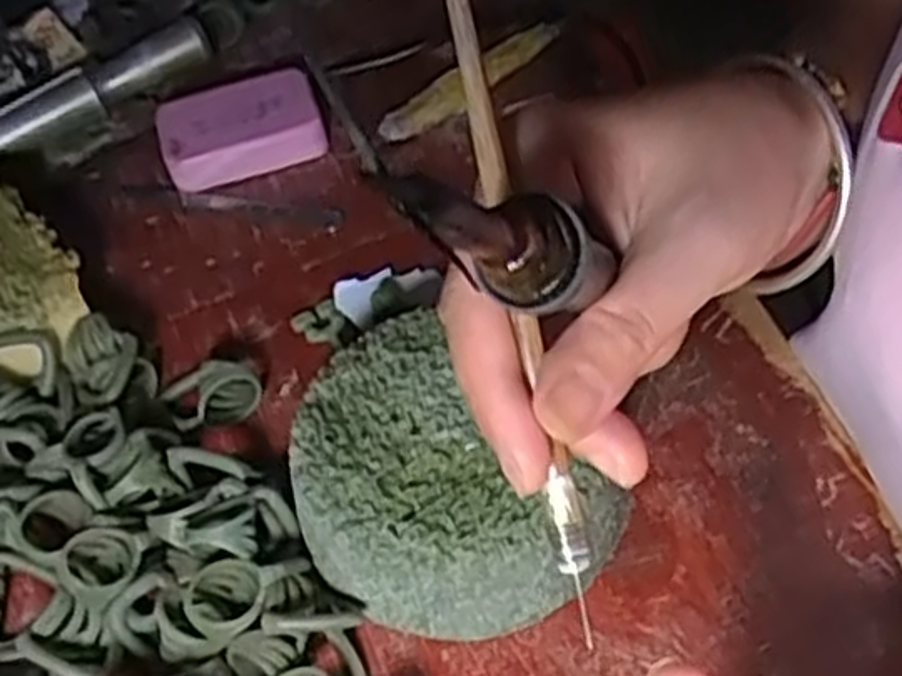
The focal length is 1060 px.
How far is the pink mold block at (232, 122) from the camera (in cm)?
47.9
